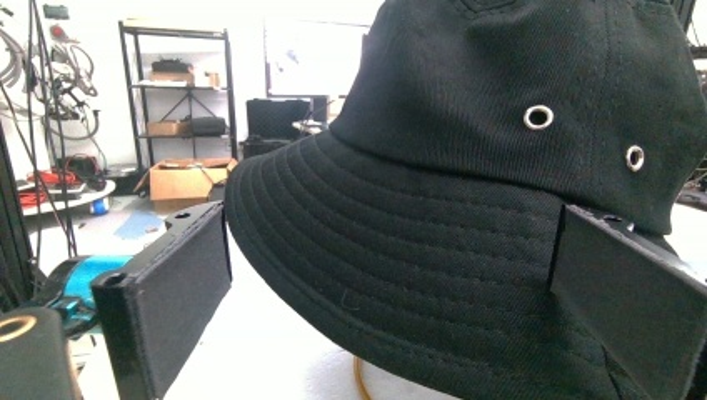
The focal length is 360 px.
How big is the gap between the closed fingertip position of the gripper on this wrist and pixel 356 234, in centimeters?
1.1

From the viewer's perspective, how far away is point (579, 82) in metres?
0.125

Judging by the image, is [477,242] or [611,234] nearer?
[611,234]

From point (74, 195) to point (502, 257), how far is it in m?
2.902

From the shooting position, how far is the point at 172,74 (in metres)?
2.829

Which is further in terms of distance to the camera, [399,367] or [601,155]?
[601,155]

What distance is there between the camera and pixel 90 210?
248.4cm

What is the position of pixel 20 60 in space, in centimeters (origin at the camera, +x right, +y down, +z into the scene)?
(-200.1, -83.8, 216.4)

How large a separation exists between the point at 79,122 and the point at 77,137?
0.122 metres

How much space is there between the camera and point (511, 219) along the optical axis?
10.3 centimetres

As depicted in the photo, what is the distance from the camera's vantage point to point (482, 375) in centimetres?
8.9

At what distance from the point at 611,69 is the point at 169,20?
10.433 ft

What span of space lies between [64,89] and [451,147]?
305.1 cm

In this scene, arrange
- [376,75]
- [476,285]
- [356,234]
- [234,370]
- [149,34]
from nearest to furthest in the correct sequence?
[476,285] → [356,234] → [376,75] → [234,370] → [149,34]

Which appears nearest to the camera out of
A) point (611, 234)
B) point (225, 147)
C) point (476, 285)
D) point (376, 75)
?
point (611, 234)

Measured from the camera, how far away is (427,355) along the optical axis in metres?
0.093

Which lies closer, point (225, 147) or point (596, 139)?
point (596, 139)

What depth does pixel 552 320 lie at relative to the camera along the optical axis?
0.093 metres

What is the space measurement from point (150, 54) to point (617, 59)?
3522 mm

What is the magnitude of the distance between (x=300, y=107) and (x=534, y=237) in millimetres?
3000

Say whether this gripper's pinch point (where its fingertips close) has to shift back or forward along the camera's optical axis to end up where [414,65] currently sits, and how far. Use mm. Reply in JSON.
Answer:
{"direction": "forward", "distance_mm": 32}

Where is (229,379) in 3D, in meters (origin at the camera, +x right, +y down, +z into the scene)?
(-0.085, 0.122, 0.245)

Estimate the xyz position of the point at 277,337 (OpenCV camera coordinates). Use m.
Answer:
(-0.061, 0.110, 0.289)

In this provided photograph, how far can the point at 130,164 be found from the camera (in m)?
3.037

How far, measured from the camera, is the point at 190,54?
9.894 ft

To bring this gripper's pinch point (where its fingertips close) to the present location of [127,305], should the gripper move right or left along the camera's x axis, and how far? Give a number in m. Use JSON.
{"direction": "left", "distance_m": 0.047}

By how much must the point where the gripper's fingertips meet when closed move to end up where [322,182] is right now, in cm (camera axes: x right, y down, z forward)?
(-2.2, -1.5, 3.3)
